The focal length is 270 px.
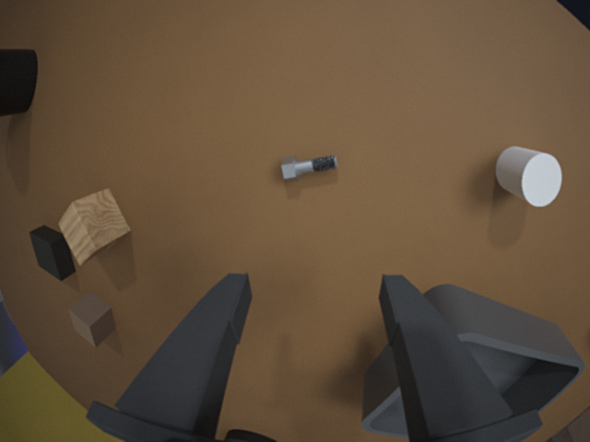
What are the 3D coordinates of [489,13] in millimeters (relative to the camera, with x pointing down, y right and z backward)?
(-118, 105, -94)

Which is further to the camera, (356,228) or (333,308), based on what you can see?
(333,308)

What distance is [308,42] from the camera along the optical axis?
127 millimetres

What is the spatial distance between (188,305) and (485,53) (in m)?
0.28

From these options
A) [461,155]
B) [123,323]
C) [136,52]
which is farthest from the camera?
[123,323]

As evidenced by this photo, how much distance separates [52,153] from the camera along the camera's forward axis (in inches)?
8.02

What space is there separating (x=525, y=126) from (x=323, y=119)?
120 millimetres

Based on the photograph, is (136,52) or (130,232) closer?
(136,52)

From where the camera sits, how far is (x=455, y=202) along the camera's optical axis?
137 mm

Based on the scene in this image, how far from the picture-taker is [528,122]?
0.358 feet

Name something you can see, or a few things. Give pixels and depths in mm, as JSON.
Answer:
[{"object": "bolt", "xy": [305, 166], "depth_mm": 141}, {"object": "block", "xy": [93, 225], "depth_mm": 170}, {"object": "cylinder", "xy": [529, 175], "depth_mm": 95}, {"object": "tray", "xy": [501, 366], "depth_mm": 164}]

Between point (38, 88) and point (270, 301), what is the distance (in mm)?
338

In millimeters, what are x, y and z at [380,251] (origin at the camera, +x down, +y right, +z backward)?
(19, 51, -158)

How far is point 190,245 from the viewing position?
7.50 inches

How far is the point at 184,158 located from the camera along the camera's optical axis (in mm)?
168

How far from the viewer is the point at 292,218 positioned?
164 mm

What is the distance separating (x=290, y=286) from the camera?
7.16 inches

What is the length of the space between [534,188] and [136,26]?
26.9 cm
